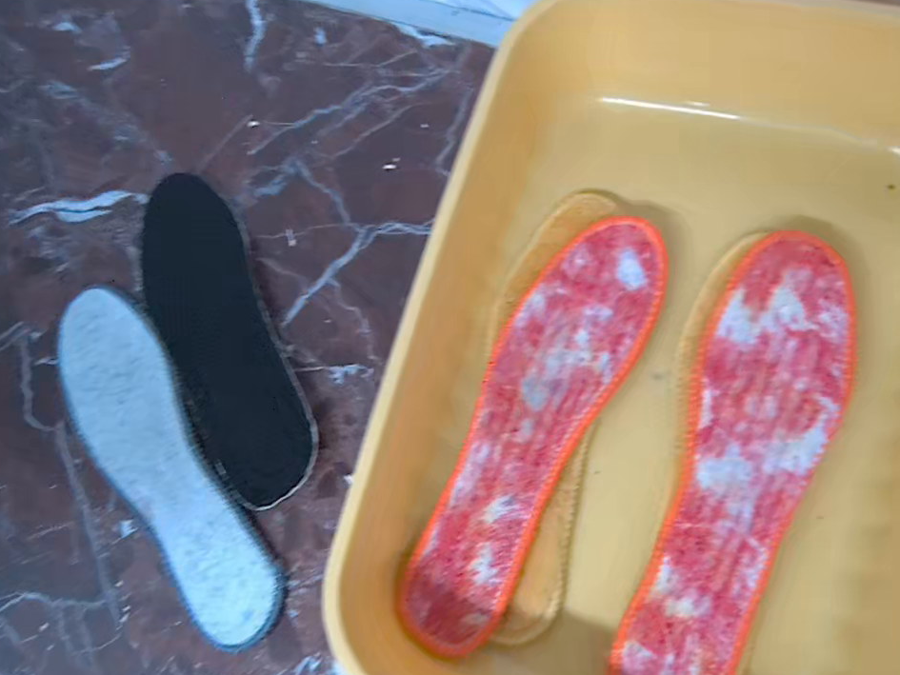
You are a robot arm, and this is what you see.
est. length of the red mottled insole near (568,346)	24.0 cm.
required jaw opening for the red mottled insole near (568,346)	5.6 cm.
the red mottled insole near (568,346) depth	34.6 cm.
